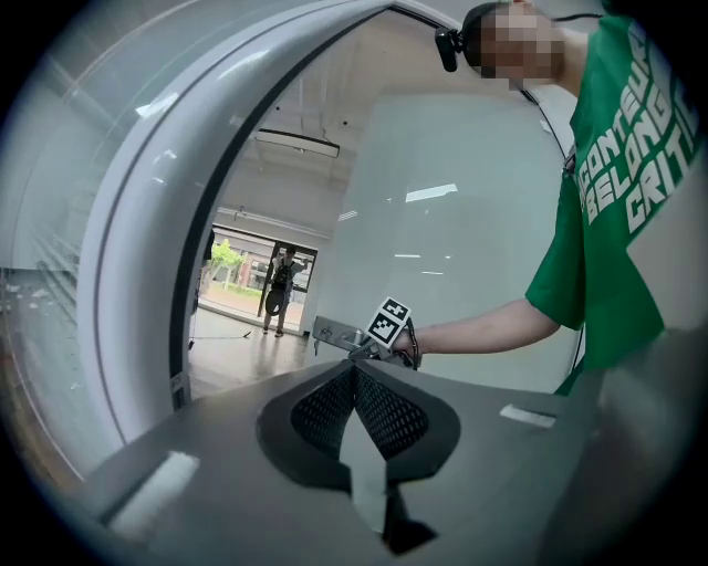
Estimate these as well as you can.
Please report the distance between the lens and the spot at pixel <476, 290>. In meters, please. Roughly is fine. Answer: 0.9
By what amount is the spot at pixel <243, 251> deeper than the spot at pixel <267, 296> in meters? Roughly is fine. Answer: 0.7
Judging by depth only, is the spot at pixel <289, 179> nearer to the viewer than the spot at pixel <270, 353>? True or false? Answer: False
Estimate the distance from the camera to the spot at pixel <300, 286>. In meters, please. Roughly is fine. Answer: 3.4
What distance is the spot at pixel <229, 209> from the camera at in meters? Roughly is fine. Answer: 2.7
